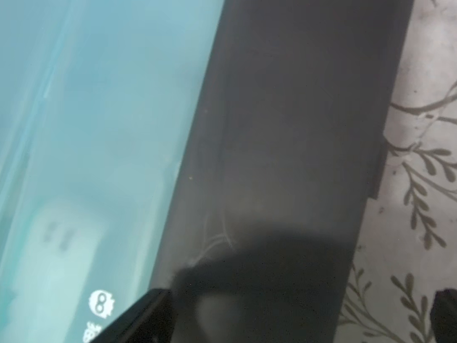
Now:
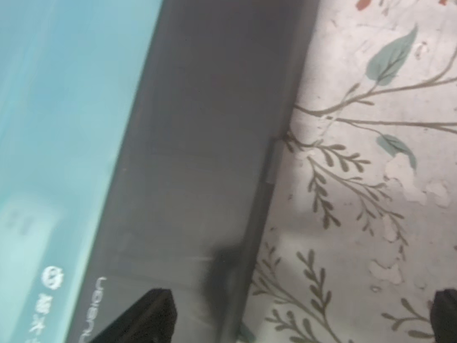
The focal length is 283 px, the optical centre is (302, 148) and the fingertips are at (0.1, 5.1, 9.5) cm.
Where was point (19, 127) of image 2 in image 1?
[54, 123]
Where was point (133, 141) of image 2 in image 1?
[200, 143]
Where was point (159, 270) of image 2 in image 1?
[236, 293]
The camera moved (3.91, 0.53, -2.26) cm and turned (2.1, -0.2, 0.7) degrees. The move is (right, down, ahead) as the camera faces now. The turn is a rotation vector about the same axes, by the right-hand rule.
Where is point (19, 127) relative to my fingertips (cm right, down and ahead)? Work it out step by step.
Match in image 1: (54, 123)
Lens distortion: small
Corrected for the turn = (54, 123) rotated by (-2.1, 0.2, -0.7) degrees = (56, 136)
Parallax in x = 56 - 19 = 37 px
Pixels from centre = 56 - 302 = -246 px
Depth = (focal length * move right - pixels from centre * move ahead) / parallax = (283 * 3.91 - (-246) * (-2.26)) / 37 = (1106.53 - 555.96) / 37 = 550.57 / 37 = 14.9 cm
Right of the camera = (x - centre x) * depth / focal length = (19 - 302) * 14.9 / 283 = -14.9 cm
Down from the camera = (y - centre y) * depth / focal length = (127 - 148) * 14.9 / 283 = -1.1 cm
Offset = (right, down, depth) - fingertips = (-14.9, -1.1, 14.9) - (0.1, 5.1, 9.5) = (-15.0, -6.2, 5.4) cm
Between the fingers? no
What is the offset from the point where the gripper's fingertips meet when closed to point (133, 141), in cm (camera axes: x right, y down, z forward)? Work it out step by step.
Match in image 1: (200, 143)
Lens distortion: small
Corrected for the turn = (200, 143) rotated by (-2.1, 0.2, -0.7) degrees = (201, 155)
Parallax in x = 201 - 133 = 68 px
Pixels from centre = 201 - 302 = -101 px
Depth = (focal length * move right - pixels from centre * move ahead) / parallax = (283 * 3.91 - (-101) * (-2.26)) / 68 = (1106.53 - 228.26) / 68 = 878.27 / 68 = 12.9 cm
Right of the camera = (x - centre x) * depth / focal length = (133 - 302) * 12.9 / 283 = -7.7 cm
Down from the camera = (y - centre y) * depth / focal length = (141 - 148) * 12.9 / 283 = -0.3 cm
Offset = (right, down, depth) - fingertips = (-7.7, -0.3, 12.9) - (0.1, 5.1, 9.5) = (-7.8, -5.4, 3.4) cm
Between the fingers? no
